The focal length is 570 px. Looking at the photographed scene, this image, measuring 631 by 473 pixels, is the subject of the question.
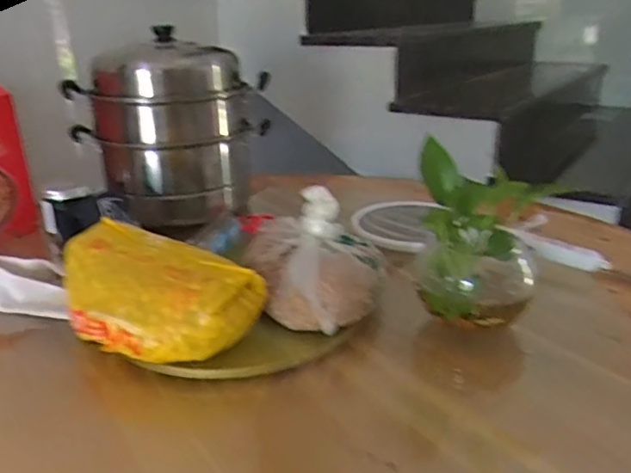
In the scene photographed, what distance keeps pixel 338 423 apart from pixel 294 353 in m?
0.13

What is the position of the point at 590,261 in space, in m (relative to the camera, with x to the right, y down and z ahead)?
(0.396, 0.036, 0.823)

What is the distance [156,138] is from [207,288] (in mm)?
504

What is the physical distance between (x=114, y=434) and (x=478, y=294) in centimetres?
42.9

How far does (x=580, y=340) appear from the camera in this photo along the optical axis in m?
0.73

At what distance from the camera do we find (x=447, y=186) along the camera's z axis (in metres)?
0.64

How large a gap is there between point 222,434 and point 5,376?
320 millimetres

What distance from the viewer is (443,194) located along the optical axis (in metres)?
0.65

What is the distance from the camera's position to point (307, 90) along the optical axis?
1522 mm

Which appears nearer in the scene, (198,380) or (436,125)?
(198,380)

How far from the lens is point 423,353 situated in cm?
71.2

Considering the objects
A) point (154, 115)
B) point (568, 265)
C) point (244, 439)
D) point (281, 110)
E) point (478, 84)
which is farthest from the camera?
point (281, 110)

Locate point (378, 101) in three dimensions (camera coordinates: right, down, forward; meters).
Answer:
(0.154, -0.333, 1.405)

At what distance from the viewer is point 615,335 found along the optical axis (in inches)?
29.00

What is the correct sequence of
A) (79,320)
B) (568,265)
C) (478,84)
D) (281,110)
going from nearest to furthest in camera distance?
(79,320)
(568,265)
(478,84)
(281,110)

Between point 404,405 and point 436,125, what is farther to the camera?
point 436,125

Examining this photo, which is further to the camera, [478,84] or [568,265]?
[478,84]

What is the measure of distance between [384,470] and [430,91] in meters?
0.99

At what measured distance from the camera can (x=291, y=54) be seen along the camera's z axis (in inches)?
59.52

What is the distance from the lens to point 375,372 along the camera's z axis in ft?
2.22

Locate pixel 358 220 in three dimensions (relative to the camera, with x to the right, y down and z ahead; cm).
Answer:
(7.9, -2.9, 105.8)

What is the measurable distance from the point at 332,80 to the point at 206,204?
1.866 ft

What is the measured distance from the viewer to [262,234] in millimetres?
828
